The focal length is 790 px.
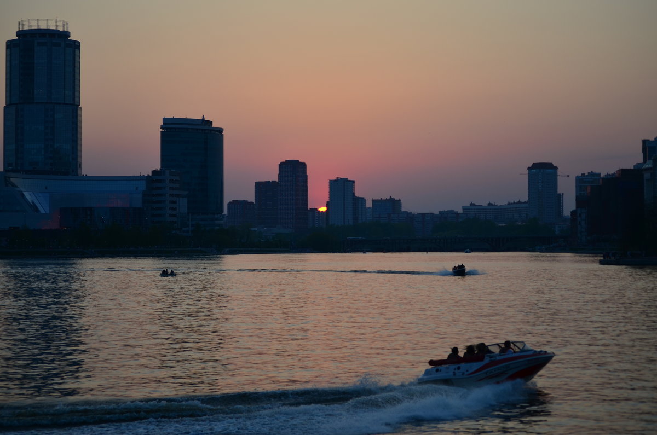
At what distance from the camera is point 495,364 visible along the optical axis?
145ft

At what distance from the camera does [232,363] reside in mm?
54594

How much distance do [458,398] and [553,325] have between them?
35.6 metres

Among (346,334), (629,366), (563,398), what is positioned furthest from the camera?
(346,334)

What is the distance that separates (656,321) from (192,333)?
45.8 meters

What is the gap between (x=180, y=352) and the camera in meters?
60.1

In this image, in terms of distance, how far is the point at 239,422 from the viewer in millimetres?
37875

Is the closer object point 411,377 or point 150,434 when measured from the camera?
point 150,434

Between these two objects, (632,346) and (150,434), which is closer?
(150,434)

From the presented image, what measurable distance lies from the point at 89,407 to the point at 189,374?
1042 cm

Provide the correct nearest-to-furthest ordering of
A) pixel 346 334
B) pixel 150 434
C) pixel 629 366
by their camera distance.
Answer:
pixel 150 434 → pixel 629 366 → pixel 346 334

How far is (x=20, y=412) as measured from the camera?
39.6 metres

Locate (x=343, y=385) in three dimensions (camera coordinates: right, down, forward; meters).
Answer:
(0.88, 9.77, 45.78)

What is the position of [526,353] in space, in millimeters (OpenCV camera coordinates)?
(11316, 7794, 45031)

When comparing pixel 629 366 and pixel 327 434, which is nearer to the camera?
pixel 327 434

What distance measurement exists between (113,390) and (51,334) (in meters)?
29.6

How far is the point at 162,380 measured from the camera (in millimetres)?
48469

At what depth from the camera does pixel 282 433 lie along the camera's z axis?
36.2 m

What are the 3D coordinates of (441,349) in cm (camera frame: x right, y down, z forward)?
(846, 996, 5922)

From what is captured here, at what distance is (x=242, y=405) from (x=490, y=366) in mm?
13912

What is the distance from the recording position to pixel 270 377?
162 ft

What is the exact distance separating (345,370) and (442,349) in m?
11.0

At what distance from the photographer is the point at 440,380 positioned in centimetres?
4391
